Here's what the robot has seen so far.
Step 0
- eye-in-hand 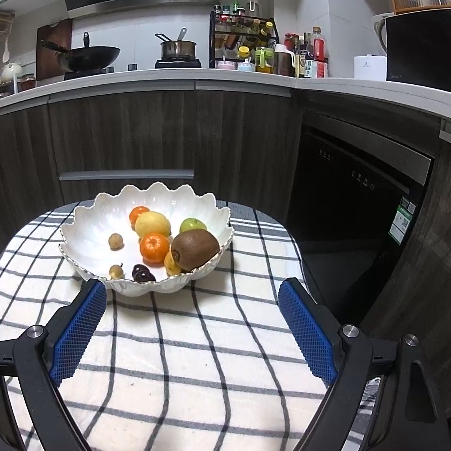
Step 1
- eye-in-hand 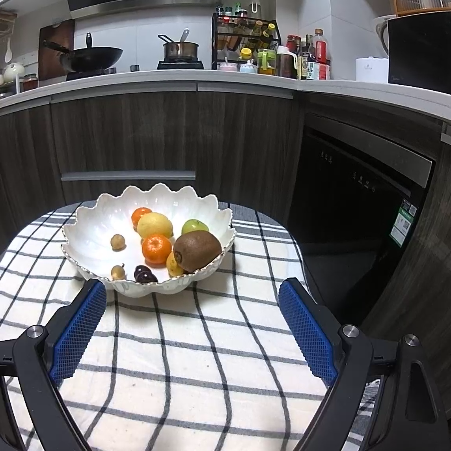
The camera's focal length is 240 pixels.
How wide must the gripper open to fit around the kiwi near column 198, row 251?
6.0 cm.
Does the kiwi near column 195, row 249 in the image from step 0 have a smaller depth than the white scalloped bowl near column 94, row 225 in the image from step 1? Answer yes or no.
Yes.
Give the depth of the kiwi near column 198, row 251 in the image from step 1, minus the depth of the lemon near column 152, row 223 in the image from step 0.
-10.3 cm.
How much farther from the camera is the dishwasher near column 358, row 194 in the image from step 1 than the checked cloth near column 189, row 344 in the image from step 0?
23.2 cm.
